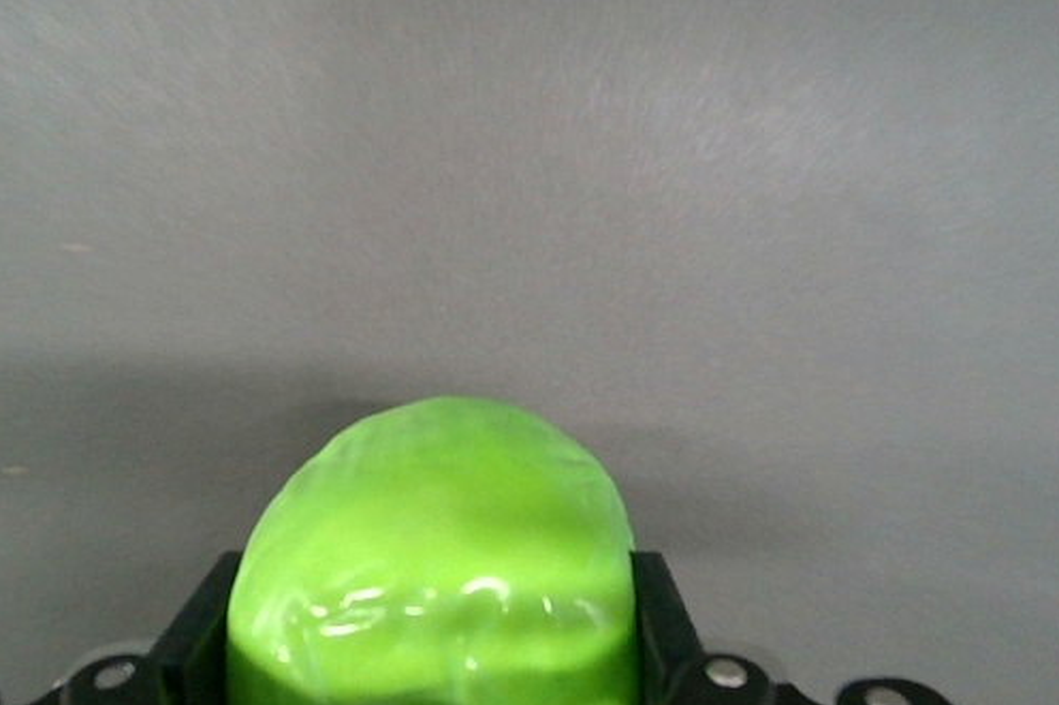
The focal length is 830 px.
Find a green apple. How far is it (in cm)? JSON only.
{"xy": [434, 607], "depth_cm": 11.7}
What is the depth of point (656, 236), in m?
0.215
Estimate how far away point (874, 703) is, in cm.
10.2
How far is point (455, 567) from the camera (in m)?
0.120
